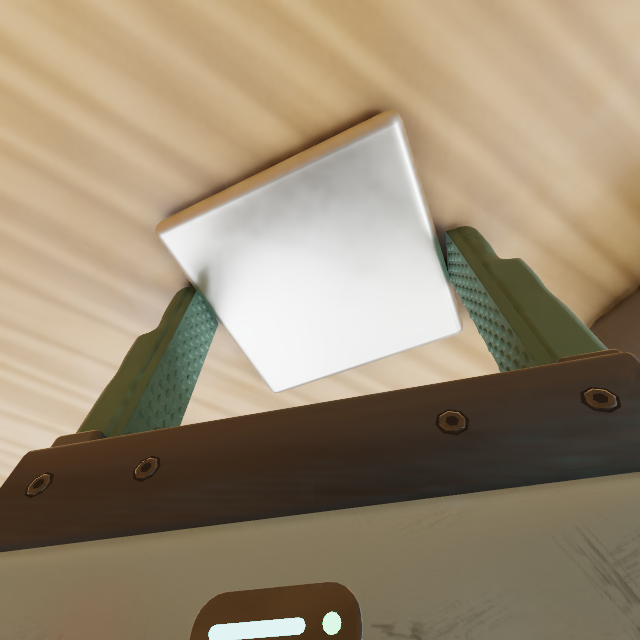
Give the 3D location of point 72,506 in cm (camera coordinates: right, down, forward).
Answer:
(-4.0, 3.0, 6.2)

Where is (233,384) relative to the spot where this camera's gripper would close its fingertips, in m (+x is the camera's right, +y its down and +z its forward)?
(-0.043, 0.046, 0.033)

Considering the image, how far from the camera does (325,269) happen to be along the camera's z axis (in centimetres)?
14.0

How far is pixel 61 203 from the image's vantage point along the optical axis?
135mm

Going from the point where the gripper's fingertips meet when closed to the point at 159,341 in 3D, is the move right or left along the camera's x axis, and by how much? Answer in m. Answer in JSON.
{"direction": "left", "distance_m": 0.052}

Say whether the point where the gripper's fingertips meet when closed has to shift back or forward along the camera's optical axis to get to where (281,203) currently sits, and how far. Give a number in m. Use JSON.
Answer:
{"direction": "back", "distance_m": 0.026}

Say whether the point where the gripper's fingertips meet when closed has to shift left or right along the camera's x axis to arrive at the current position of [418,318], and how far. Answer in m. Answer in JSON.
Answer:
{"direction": "right", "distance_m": 0.038}

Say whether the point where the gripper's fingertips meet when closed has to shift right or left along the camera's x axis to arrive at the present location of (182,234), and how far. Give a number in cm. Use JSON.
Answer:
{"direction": "left", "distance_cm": 4.8}

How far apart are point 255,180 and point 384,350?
0.275 feet

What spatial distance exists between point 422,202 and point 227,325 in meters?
0.09

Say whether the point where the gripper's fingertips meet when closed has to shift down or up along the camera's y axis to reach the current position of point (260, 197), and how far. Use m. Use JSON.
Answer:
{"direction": "up", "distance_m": 0.024}

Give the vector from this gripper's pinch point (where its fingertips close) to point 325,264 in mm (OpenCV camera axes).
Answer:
(1, -4, -13)

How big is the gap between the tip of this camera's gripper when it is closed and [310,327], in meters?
0.02

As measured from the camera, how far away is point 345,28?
106mm

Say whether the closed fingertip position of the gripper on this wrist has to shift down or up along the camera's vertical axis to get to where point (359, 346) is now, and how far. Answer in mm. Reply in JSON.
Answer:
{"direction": "down", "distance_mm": 27}

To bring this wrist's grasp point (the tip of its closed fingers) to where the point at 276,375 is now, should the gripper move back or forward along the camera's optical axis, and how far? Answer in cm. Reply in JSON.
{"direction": "forward", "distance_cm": 1.8}

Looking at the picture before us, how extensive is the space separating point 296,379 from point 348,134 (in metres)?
0.10

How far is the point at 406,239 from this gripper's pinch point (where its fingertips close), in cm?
3.6

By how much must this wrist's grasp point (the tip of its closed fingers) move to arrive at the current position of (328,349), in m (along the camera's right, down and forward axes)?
(0.002, 0.028, 0.010)

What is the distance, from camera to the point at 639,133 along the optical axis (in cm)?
12.1
